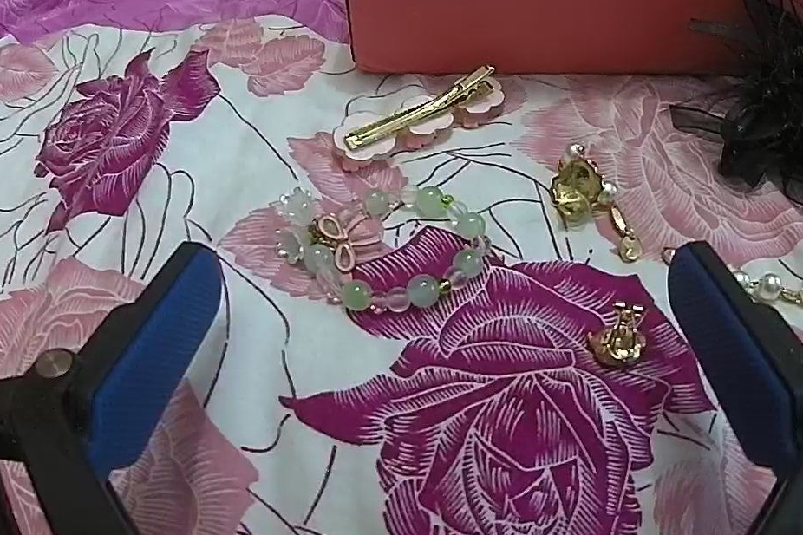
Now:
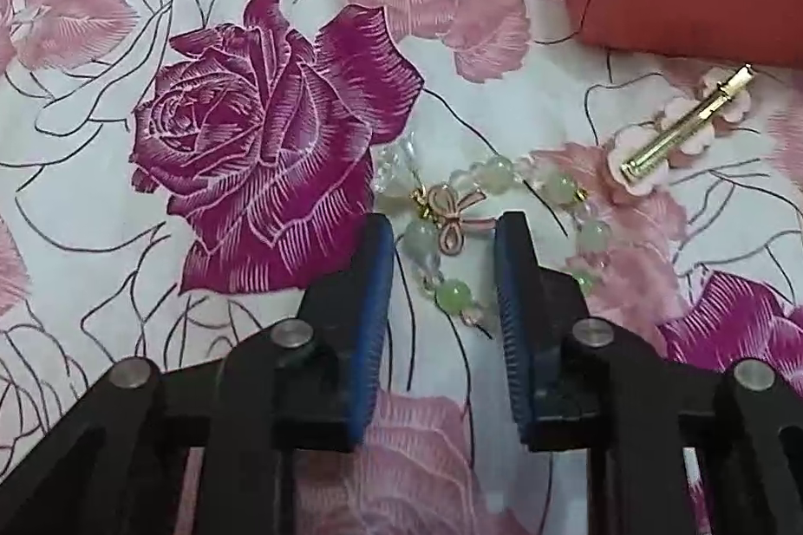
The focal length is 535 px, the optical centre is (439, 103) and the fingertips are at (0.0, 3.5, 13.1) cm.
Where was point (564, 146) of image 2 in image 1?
[315, 134]
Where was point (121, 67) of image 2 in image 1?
[42, 102]
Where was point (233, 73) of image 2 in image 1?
[108, 104]
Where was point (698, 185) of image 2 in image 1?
[431, 162]
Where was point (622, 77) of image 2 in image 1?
[385, 91]
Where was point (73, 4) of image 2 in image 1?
[17, 63]
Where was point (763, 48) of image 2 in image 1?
[540, 59]
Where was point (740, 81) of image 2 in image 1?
[476, 76]
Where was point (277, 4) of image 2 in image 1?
[147, 61]
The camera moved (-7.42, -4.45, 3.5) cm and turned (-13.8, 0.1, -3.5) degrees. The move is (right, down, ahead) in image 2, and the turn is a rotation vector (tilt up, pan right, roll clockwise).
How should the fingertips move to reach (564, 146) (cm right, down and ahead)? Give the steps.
In image 1: (315, 134)
Lens distortion: small
Corrected for the turn = (315, 134) rotated by (13.8, -0.1, 3.5) degrees = (314, -4)
Disparity in x = 314 - 564 = -250 px
Pixels from centre = 314 - 439 = -125 px
Depth = (focal length * move right - pixels from centre * move ahead) / disparity = (535 * (-7.42) - (-125) * 3.5) / (-250) = (-3969.7 - (-437.5)) / (-250) = -3532.2 / (-250) = 14.1 cm
Right of the camera = (x - centre x) * depth / focal length = (564 - 439) * 14.1 / 535 = 3.3 cm
Down from the camera = (y - centre y) * depth / focal length = (146 - 103) * 14.1 / 535 = 1.1 cm
From the fingertips = (right, down, depth) - fingertips = (3.3, 1.1, 14.1) - (0.0, 3.5, 13.1) = (3.3, -2.4, 1.0) cm
Is that point where the fingertips would close? no
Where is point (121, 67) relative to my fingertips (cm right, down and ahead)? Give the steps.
In image 1: (42, 102)
Lens distortion: large, but it has little effect on this depth
Corrected for the turn = (42, 102) rotated by (13.8, -0.1, 3.5) degrees = (31, -55)
Disparity in y = -55 - 67 = -122 px
Pixels from centre = -55 - 103 = -158 px
Depth = (focal length * move down - pixels from centre * move ahead) / disparity = (535 * (-4.45) - (-158) * 3.5) / (-122) = (-2380.75 - (-553)) / (-122) = -1827.75 / (-122) = 15.0 cm
Right of the camera: about -10.2 cm
Down from the camera: about -1.2 cm
From the fingertips = (right, down, depth) - fingertips = (-10.2, -1.2, 15.0) - (0.0, 3.5, 13.1) = (-10.2, -4.7, 1.9) cm
Is that point where the fingertips would close? no
